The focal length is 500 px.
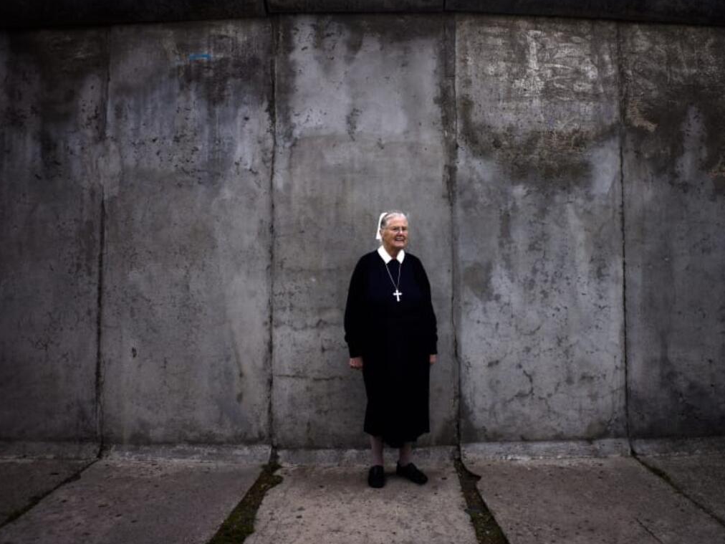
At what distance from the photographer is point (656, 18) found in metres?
4.57

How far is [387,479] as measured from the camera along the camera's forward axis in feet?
13.2

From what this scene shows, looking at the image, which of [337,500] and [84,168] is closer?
[337,500]

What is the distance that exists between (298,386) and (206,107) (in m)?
2.71

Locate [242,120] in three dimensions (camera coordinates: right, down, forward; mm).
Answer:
(-1104, -1401, 4707)

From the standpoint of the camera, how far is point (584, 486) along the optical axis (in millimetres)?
3767

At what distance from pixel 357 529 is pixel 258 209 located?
2785 mm

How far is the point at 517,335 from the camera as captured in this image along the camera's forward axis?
449cm

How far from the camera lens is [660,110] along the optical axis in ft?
15.1

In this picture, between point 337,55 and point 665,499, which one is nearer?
point 665,499

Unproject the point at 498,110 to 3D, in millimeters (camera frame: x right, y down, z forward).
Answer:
(1271, -1498, 4597)

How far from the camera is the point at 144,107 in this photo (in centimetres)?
481

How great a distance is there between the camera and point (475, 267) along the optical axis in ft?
14.8

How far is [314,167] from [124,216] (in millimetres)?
1830

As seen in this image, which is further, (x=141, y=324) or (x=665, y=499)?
(x=141, y=324)

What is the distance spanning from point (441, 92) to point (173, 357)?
3438 millimetres

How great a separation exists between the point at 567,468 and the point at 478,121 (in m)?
3.13

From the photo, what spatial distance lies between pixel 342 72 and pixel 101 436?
156 inches

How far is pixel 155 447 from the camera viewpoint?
15.0 ft

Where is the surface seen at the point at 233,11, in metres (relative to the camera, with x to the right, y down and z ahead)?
(-1.17, -2.38, 4.64)

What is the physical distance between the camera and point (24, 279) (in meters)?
4.84
